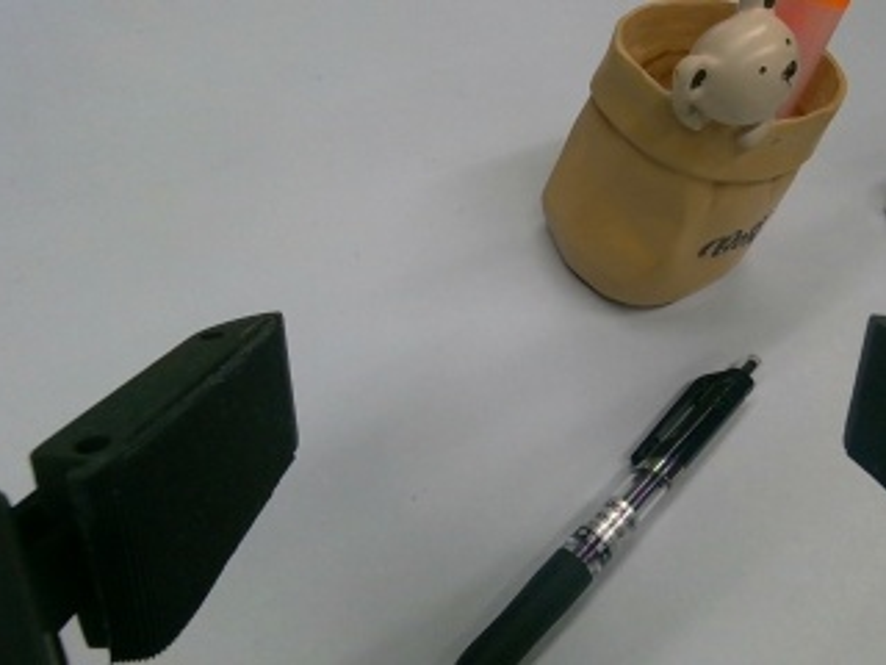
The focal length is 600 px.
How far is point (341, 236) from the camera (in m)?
0.215
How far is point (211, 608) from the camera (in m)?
0.141
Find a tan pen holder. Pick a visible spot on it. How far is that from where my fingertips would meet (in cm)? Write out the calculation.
Where the fingertips would meet: at (586, 367), depth ≈ 11.2 cm
Tan pen holder: at (663, 195), depth ≈ 17.8 cm
Ahead = object depth - fingertip depth = 17.8 - 11.2 = 6.6 cm
Right of the fingertips ≈ 2.9 cm
Down from the fingertips ≈ -4.7 cm
Total distance = sqrt(ahead^2 + right^2 + down^2) = sqrt(6.6^2 + 2.9^2 + (-4.7)^2) = 8.6 cm
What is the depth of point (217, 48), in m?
0.269
